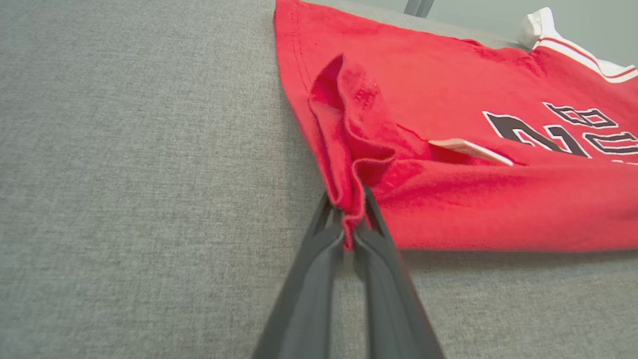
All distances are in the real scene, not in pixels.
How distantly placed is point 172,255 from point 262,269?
0.112 feet

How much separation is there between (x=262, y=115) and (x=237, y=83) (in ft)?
0.096

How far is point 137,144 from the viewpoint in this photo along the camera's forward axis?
0.454 ft

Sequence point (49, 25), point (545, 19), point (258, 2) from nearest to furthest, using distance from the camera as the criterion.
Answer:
1. point (49, 25)
2. point (258, 2)
3. point (545, 19)

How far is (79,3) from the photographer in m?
0.199

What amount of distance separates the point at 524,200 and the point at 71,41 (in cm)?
26.9

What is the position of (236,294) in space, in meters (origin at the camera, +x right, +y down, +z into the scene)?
(-0.031, 0.043, 0.111)

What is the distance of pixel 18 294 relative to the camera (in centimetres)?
9.9

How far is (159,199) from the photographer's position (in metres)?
0.126

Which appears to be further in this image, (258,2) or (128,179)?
(258,2)

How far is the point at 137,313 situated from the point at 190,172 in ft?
0.196

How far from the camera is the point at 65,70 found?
0.520 feet

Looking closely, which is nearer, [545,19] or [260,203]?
[260,203]

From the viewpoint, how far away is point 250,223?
0.415 feet

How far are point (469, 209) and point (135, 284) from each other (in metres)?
0.141

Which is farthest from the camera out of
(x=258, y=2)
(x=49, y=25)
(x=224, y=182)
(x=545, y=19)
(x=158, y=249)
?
(x=545, y=19)

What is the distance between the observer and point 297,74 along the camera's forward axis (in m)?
0.179

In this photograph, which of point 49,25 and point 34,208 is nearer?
point 34,208

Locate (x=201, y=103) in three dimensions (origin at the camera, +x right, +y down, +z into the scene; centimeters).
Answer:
(-6.3, -4.1, 16.0)

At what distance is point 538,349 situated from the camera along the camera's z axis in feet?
0.388

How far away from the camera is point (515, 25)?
63.9 centimetres

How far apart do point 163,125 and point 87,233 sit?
59mm

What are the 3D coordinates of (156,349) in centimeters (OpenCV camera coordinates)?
(-5.4, 5.6, 9.8)
